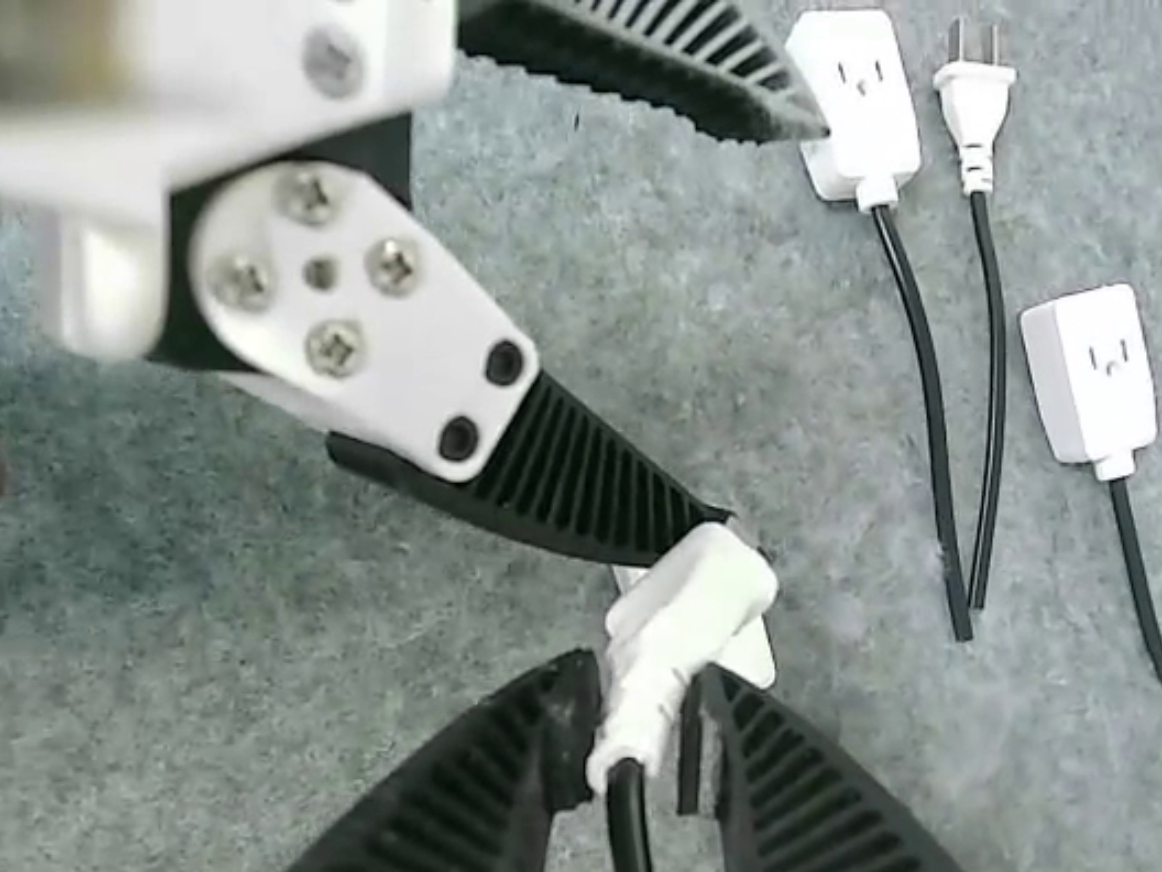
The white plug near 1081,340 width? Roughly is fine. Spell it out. thirty-three millimetres
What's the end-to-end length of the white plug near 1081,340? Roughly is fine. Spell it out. fifty-four millimetres
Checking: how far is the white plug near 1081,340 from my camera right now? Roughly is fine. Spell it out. two hundred eighty-eight millimetres
